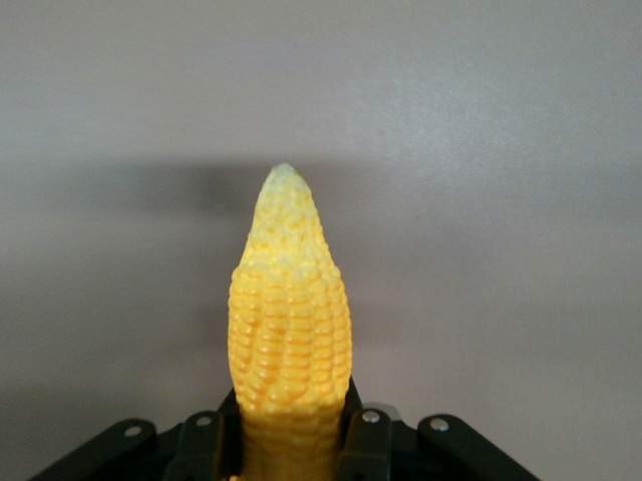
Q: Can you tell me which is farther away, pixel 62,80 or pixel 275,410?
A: Pixel 62,80
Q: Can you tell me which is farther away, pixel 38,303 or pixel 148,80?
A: Pixel 38,303
